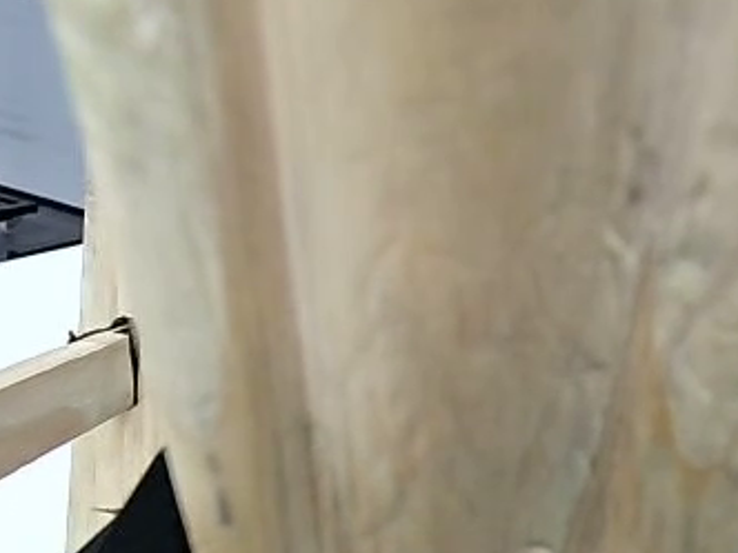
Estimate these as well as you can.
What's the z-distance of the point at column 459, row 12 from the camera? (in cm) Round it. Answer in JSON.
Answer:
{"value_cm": 6}
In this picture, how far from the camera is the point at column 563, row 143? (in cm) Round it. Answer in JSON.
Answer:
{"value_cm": 5}
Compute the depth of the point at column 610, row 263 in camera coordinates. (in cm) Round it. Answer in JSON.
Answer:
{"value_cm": 5}
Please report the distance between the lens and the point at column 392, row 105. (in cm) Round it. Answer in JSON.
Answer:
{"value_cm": 6}
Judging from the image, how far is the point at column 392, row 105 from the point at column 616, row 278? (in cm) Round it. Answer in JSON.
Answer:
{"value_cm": 2}
